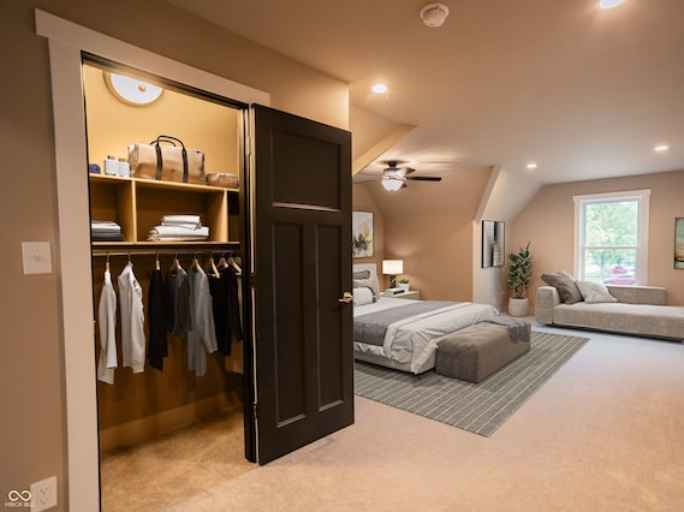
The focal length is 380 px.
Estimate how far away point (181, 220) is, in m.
2.598
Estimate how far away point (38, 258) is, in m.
1.589
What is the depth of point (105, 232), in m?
2.254
